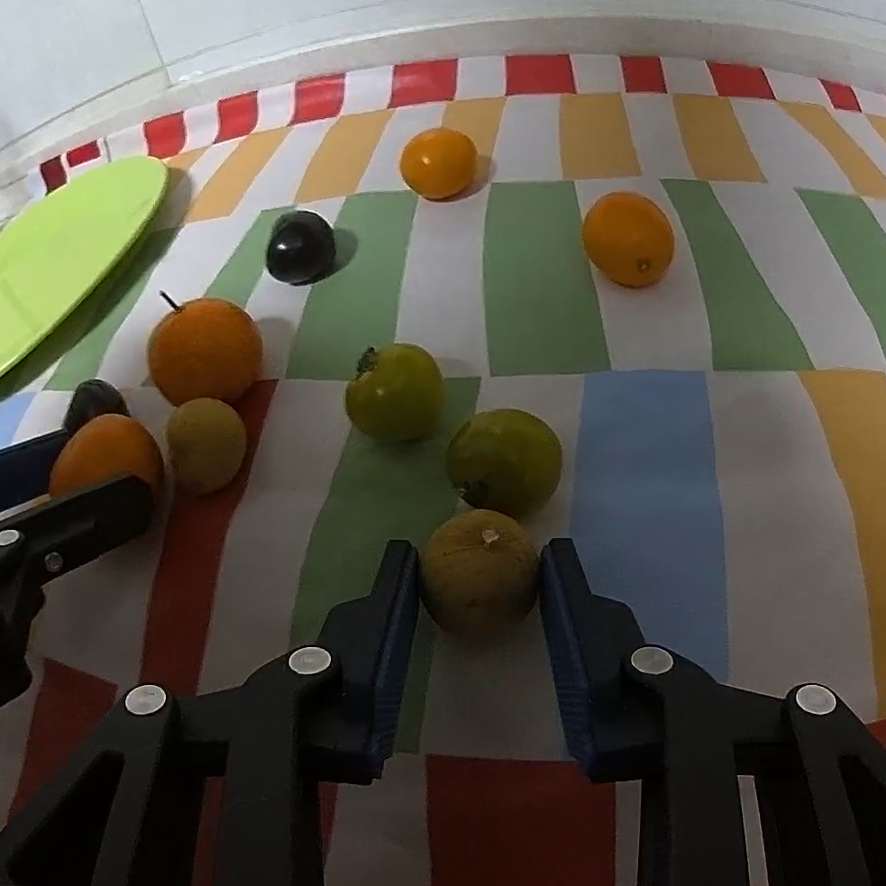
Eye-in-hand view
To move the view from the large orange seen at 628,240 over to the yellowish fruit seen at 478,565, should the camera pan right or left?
Left
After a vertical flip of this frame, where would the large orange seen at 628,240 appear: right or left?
Right
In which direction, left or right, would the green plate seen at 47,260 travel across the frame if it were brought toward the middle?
Right
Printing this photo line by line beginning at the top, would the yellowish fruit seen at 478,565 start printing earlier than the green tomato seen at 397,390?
No
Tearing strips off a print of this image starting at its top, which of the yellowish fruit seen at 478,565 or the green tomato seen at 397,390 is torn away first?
The green tomato
